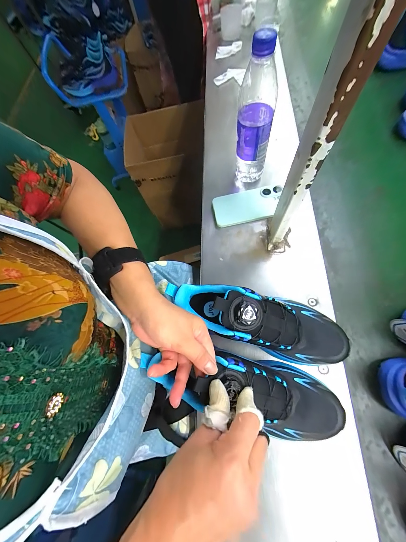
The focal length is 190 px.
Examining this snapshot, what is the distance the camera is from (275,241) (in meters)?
0.389

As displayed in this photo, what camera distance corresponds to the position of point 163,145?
3.453 feet

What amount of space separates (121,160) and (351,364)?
137.4 cm

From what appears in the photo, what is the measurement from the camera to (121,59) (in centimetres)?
98.9

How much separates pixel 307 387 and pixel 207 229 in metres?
0.333

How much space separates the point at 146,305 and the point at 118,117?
1.434m

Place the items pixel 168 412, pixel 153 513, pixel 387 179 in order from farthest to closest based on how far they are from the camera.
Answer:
pixel 387 179 → pixel 168 412 → pixel 153 513

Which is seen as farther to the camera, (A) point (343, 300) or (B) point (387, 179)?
(B) point (387, 179)

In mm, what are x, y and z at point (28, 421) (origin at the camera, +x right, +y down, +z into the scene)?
(-102, 88, 114)

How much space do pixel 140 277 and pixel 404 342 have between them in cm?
42.1

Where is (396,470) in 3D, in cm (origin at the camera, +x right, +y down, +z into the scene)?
(27.6, 28.4, 27.6)

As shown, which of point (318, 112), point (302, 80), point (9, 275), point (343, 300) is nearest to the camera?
point (9, 275)

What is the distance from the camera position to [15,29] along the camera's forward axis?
1.161 metres

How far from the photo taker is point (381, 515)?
264 mm

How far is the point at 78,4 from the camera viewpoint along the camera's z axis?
40.85 inches

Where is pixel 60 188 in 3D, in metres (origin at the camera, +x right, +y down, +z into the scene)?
(-0.156, -0.090, 0.212)

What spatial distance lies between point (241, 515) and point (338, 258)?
398 mm

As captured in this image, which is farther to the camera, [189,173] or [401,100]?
[189,173]

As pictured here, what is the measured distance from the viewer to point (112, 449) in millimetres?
186

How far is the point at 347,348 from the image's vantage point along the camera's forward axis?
10.84 inches

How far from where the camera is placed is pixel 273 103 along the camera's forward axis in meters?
0.350

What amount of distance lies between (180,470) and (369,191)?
583 millimetres

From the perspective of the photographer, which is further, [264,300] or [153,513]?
[264,300]
